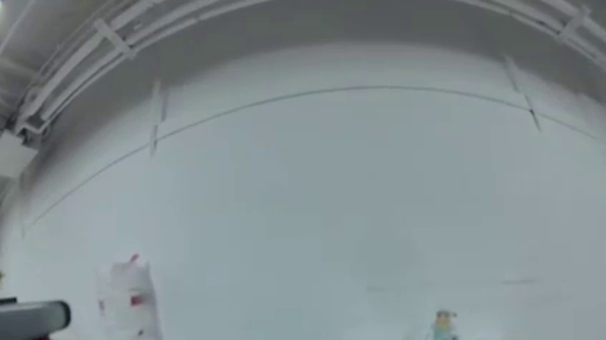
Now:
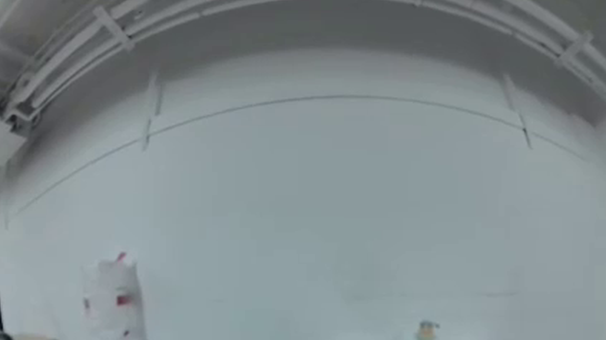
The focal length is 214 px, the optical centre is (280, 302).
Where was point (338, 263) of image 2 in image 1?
[349, 254]
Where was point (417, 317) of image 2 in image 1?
[433, 308]
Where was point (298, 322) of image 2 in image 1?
[310, 316]
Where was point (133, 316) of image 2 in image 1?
[148, 315]
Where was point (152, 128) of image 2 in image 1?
[159, 133]
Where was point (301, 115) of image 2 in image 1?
[304, 109]
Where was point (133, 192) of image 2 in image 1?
[144, 196]
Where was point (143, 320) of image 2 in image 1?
[158, 319]
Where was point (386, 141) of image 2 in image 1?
[390, 129]
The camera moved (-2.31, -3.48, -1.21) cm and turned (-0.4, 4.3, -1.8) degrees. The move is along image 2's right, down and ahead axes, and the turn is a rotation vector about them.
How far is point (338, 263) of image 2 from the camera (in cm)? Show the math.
Match in image 1: (349, 254)
Lens distortion: small
Without the rotation = (349, 254) rotated by (0.4, -4.3, 1.8) degrees = (333, 255)
Shift in y = 255 - 263 = -8 px, too small to triangulate
Depth by eye ~ 100.8 cm
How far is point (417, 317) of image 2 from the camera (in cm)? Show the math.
Match in image 1: (433, 308)
Lens distortion: too large to triangulate
Depth by eye ~ 97.4 cm
